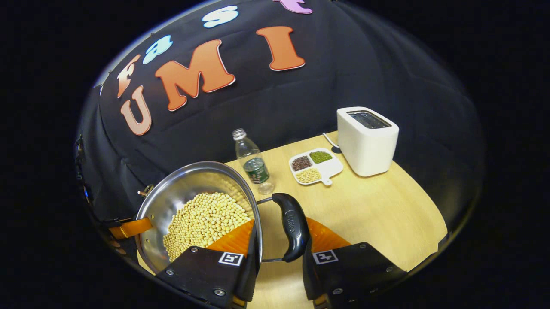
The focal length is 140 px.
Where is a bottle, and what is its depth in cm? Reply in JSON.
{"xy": [249, 155], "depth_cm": 33.4}
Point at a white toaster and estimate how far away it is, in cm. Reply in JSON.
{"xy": [367, 131], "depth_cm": 26.7}
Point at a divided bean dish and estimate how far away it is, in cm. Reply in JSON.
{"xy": [316, 165], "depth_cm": 43.3}
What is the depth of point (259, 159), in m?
0.353
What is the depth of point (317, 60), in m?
0.471
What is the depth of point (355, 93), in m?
0.563
